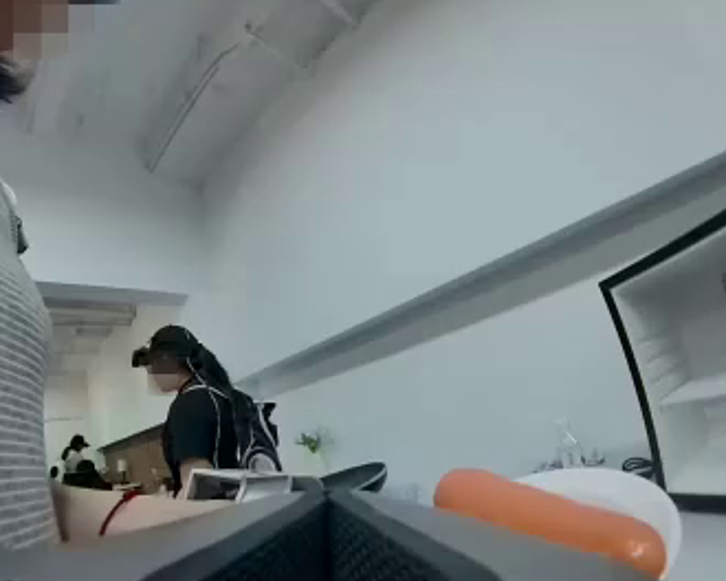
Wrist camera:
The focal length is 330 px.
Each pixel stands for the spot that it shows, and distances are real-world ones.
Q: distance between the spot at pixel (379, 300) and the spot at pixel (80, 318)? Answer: Looks like 3.4 meters.
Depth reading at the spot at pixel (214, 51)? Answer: Its depth is about 1.5 meters.
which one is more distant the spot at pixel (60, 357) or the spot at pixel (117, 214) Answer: The spot at pixel (60, 357) is deeper.
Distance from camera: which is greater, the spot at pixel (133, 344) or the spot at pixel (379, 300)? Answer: Looks like the spot at pixel (133, 344).
